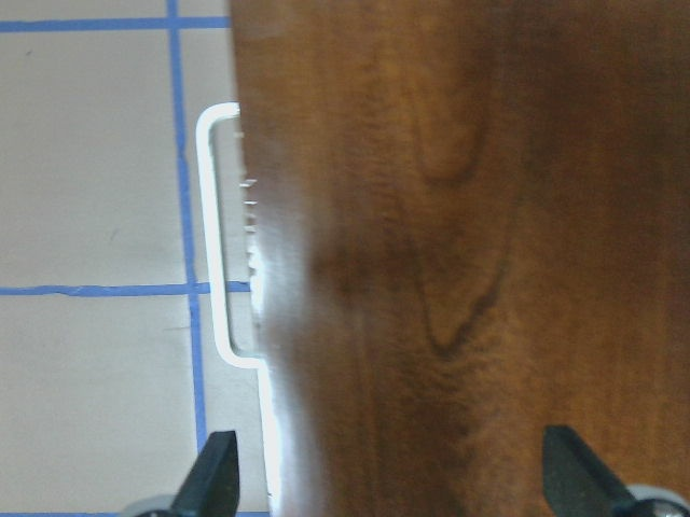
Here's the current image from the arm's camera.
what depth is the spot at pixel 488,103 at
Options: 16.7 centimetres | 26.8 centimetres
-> 26.8 centimetres
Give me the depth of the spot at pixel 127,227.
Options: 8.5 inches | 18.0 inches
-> 18.0 inches
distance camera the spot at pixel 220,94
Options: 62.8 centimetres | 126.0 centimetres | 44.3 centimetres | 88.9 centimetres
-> 44.3 centimetres
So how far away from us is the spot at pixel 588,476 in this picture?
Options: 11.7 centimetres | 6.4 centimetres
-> 11.7 centimetres
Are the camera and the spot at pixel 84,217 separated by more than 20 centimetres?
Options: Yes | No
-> Yes
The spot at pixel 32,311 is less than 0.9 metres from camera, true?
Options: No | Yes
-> Yes
